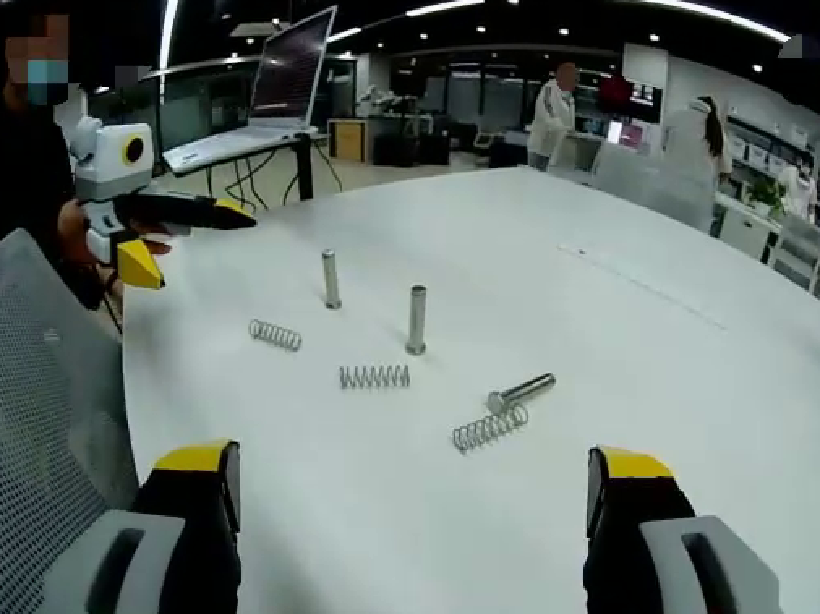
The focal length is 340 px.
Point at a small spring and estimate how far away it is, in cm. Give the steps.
Position in the image: (355, 376)
Opposite edges: (339, 377), (409, 375)
Size in the image = sqrt((409 - 339)^2 + (377 - 375)^2) = 70 px
Actual size: about 5.3 cm
Distance = focal length * actual size / size in the image = 340 * 5.3 / 70 = 25.7 cm
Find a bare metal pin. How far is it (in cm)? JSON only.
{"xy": [334, 303], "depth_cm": 33.6}
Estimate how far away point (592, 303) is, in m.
0.36
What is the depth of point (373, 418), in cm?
22.5
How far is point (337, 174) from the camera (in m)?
4.47
